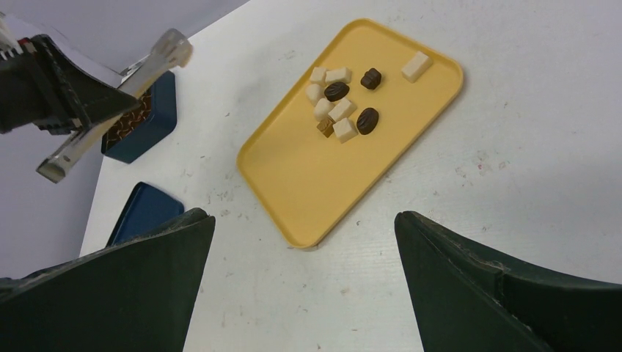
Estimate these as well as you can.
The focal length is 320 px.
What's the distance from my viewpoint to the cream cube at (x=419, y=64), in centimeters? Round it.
about 39 centimeters
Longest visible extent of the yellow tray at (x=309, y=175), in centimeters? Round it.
about 31 centimeters
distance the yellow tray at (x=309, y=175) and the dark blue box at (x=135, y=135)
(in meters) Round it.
about 0.43 meters
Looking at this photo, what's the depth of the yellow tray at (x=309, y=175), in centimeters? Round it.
about 45 centimeters
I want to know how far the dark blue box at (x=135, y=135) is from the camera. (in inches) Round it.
about 26 inches
